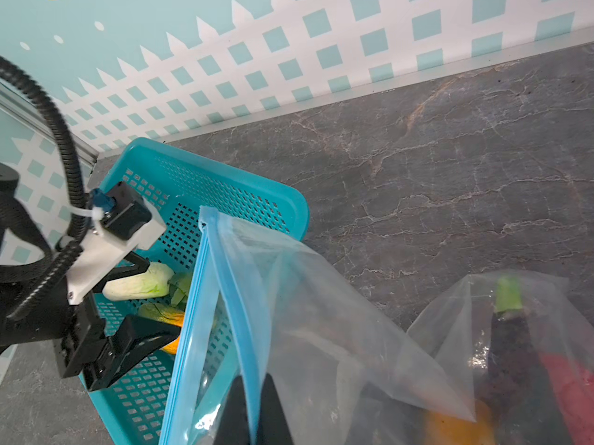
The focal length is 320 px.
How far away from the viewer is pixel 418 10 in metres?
0.387

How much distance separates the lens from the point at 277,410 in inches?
3.03

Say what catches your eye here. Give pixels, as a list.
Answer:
- zip-top bag (323, 338)

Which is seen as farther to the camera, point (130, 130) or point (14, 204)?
point (130, 130)

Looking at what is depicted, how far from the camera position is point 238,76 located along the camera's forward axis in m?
0.496

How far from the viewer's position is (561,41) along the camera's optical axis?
0.376 metres

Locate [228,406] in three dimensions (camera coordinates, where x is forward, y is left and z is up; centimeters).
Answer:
(7.8, 1.8, -4.3)

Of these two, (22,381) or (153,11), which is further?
(22,381)

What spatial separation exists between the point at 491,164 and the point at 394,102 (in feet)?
0.450

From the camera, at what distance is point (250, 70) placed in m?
0.484

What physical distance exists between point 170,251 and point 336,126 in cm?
30.4

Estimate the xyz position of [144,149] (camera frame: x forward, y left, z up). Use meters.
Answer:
(0.433, 0.223, 0.101)

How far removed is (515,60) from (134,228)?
1.412ft

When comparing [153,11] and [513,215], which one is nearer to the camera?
[513,215]

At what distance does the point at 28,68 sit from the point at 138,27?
0.291m

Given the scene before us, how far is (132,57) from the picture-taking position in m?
0.485

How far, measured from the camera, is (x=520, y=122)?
0.350 m

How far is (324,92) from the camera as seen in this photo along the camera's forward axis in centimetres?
50.4
